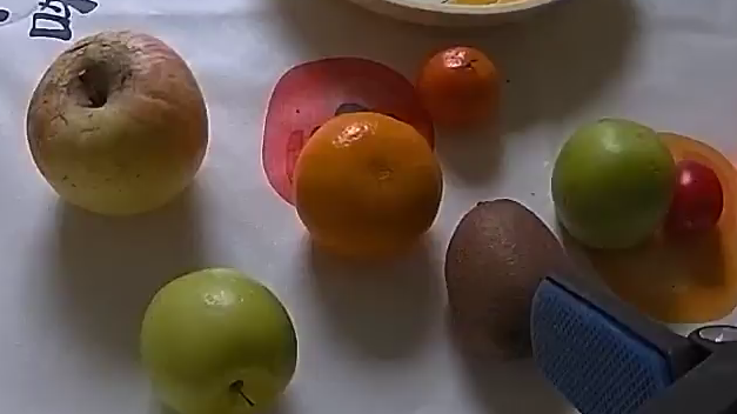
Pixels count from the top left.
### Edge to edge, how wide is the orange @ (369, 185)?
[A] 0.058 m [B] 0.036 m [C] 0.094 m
[A]

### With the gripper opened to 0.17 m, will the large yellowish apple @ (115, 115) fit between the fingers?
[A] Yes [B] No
[A]

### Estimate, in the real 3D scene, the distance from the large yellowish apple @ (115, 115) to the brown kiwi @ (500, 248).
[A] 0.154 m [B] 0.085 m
[A]

